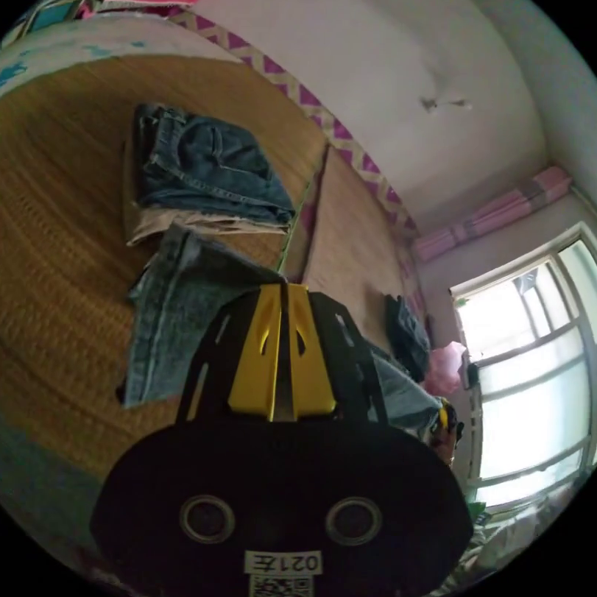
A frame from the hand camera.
Between the spot at <325, 207> and the spot at <373, 168>, which is nearer the lens?
the spot at <325, 207>
Range to the spot at <157, 133> (meters)?
around 0.23 m
How far back from the lens is the spot at <150, 174> (meters)?
around 0.23 m
what depth is the spot at <335, 130> at
(Unit: meters)
around 1.36 m
